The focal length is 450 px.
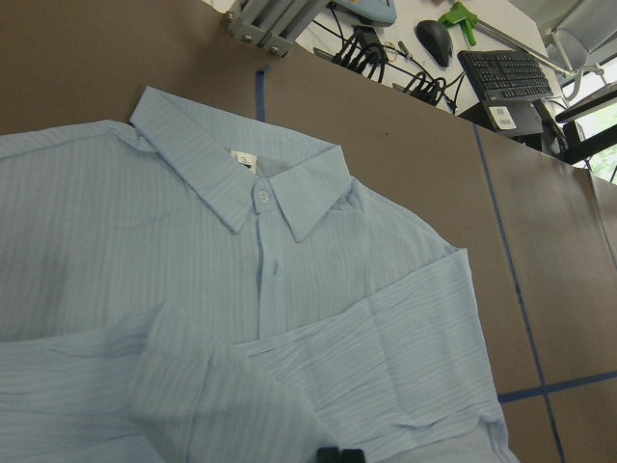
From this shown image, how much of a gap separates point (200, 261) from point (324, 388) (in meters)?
0.145

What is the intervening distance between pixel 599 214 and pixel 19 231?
39.71 inches

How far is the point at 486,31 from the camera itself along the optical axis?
1168 mm

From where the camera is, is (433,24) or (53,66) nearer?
(53,66)

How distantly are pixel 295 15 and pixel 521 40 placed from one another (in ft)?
3.731

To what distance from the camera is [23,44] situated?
1.052ft

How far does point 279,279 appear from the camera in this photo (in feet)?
1.256

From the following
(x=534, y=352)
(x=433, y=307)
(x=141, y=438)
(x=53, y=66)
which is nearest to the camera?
(x=141, y=438)

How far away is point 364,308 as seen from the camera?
0.433 meters

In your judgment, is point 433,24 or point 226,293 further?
point 433,24

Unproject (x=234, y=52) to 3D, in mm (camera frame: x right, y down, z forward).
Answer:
(-74, -180, 445)

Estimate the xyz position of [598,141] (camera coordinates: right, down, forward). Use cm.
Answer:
(63.5, -20.4, 98.1)

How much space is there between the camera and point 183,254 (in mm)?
339

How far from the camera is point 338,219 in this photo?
0.455m

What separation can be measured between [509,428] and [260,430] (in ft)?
1.309

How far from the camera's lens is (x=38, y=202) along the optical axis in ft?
0.953

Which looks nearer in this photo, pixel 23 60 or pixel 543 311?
pixel 23 60

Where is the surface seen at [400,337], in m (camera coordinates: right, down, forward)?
(0.091, 0.103, 0.447)

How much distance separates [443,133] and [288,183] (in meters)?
0.318

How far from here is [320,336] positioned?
388 mm

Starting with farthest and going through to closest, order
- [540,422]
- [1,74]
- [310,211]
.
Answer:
[540,422]
[310,211]
[1,74]

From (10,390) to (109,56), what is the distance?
25.5cm

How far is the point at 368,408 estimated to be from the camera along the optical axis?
1.276ft
